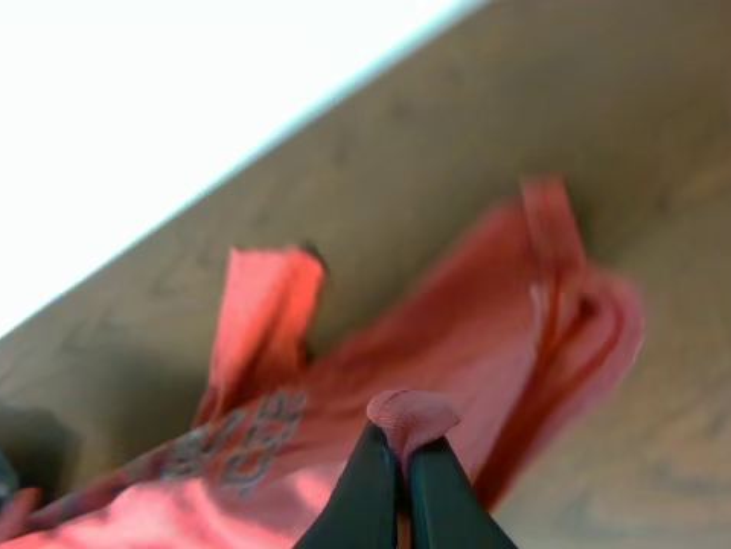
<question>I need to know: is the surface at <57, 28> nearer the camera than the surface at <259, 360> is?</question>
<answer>Yep</answer>
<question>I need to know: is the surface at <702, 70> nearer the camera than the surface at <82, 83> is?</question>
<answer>Yep</answer>
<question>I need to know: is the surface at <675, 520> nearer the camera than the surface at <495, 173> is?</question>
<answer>Yep</answer>
